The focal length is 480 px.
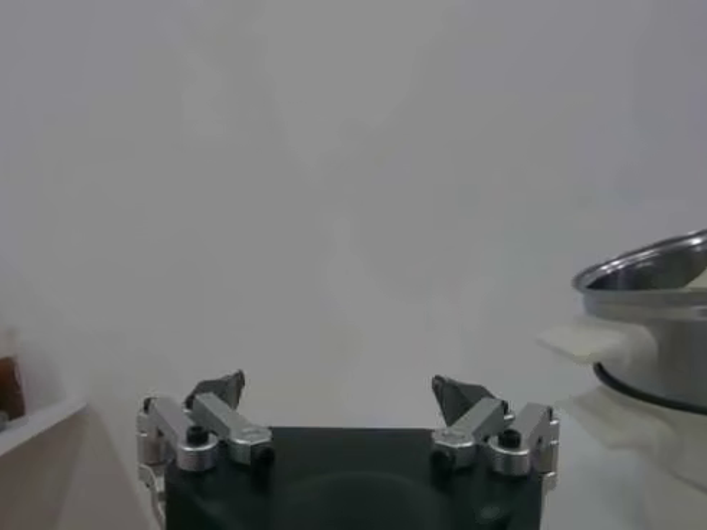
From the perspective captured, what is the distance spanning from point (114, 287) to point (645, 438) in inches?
25.49

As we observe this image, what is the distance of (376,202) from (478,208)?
14.3 centimetres

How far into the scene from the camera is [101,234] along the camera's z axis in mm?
662

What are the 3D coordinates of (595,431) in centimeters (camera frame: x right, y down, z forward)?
(16.8, 11.5, 33.8)

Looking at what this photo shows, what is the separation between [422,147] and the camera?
26.29 inches

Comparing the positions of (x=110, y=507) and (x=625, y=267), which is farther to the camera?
(x=110, y=507)

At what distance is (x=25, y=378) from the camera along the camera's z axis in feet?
2.214

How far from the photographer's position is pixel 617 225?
0.686 m

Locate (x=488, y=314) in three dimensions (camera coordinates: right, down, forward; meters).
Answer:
(0.191, 0.070, 0.686)

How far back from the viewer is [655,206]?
688 mm

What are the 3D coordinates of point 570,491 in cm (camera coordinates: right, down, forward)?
(22.2, 23.2, 49.6)

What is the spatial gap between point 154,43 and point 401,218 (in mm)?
423

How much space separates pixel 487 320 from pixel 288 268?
0.292 metres

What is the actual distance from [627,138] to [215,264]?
60.5 centimetres

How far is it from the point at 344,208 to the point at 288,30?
0.256 meters

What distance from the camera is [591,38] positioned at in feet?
2.200

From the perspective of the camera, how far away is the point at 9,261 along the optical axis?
0.661m

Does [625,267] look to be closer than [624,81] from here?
Yes

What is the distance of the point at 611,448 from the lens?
32.2cm

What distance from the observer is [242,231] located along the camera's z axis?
0.667 m
